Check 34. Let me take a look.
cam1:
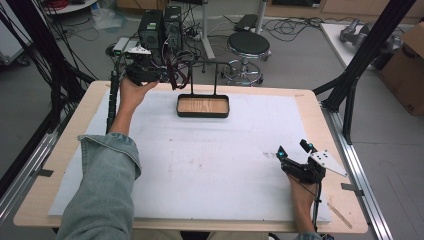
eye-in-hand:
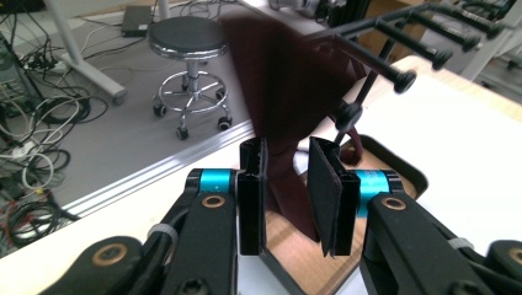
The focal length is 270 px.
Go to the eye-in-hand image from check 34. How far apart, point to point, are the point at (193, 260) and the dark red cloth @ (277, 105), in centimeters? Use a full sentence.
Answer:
The distance from the point at (193, 260) to the dark red cloth @ (277, 105) is 8.1 centimetres.
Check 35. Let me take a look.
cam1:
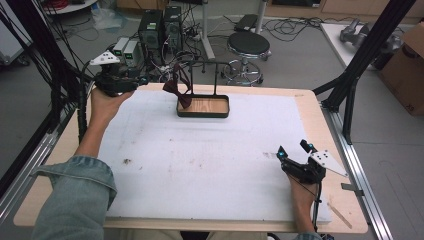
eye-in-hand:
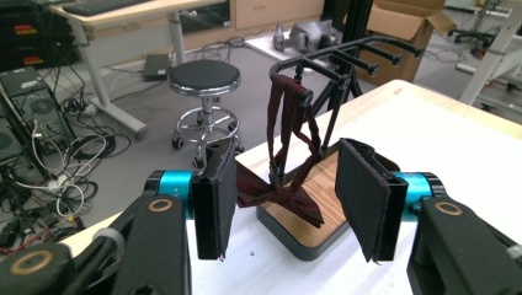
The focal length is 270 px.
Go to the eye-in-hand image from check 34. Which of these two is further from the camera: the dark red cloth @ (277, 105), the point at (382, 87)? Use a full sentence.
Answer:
Depth comparison of the dark red cloth @ (277, 105) and the point at (382, 87): the farther is the point at (382, 87).
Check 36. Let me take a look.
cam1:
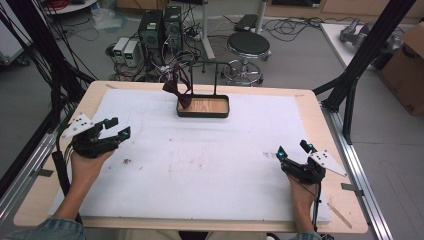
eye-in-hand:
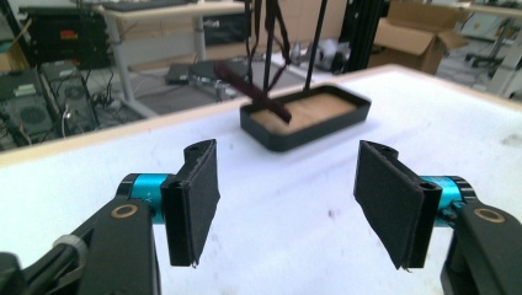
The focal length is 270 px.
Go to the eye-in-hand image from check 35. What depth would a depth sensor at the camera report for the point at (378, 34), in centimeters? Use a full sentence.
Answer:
The photo places the point at (378, 34) at a depth of 188.4 centimetres.
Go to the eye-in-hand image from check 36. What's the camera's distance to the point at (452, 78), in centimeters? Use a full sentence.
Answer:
From the lens, the point at (452, 78) is about 257.7 centimetres away.
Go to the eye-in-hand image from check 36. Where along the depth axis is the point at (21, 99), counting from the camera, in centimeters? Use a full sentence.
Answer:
Looking through the camera, the point at (21, 99) is about 108.6 centimetres away.
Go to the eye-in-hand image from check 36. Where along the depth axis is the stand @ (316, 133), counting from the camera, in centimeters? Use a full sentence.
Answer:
Seen from the camera, the stand @ (316, 133) lies at a depth of 36.5 centimetres.
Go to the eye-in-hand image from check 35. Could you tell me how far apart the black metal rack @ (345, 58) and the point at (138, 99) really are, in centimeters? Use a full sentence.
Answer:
The black metal rack @ (345, 58) and the point at (138, 99) are 174.3 centimetres apart.
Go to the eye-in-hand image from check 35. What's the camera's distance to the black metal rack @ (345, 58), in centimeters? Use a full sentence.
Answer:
The depth of the black metal rack @ (345, 58) is 26.0 centimetres.
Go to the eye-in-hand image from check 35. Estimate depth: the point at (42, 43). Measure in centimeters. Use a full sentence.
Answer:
The camera is separated from the point at (42, 43) by 196.2 centimetres.
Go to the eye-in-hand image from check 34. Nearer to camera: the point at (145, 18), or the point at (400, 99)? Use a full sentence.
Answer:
The point at (145, 18) and the point at (400, 99) differ in depth, and the closer of them is the point at (400, 99).
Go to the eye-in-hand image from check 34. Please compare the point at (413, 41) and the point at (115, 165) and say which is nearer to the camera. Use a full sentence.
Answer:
Of the point at (115, 165) and the point at (413, 41), the one nearer the lens is the point at (413, 41).
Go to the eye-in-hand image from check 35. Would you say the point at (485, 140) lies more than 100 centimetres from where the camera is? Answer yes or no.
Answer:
No
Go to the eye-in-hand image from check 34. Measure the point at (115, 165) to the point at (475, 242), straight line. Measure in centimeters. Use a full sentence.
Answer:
The actual distance between the point at (115, 165) and the point at (475, 242) is close to 111.5 centimetres.
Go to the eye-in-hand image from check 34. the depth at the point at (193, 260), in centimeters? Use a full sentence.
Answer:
The camera depth at the point at (193, 260) is 5.0 centimetres.
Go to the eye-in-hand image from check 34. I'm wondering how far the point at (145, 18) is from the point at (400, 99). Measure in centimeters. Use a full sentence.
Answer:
Measured point to point, the point at (400, 99) and the point at (145, 18) are 193.2 centimetres apart.
